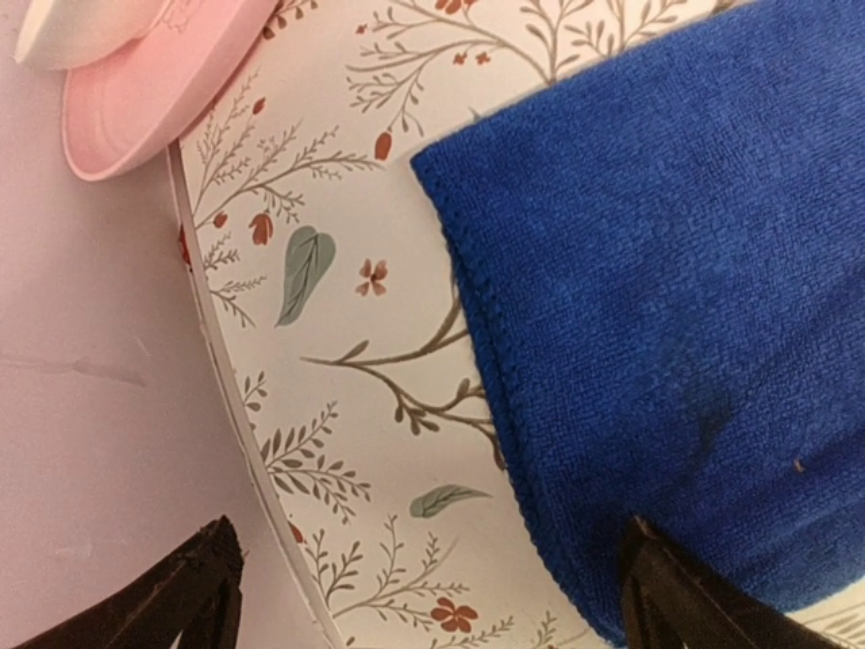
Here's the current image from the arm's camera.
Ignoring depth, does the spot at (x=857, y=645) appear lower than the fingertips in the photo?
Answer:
Yes.
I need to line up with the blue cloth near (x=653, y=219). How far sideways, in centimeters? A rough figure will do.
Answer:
Right 5 cm.
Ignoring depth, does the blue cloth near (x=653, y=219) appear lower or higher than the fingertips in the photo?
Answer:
Higher.
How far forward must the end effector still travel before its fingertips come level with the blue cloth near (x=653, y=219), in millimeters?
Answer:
28 mm.
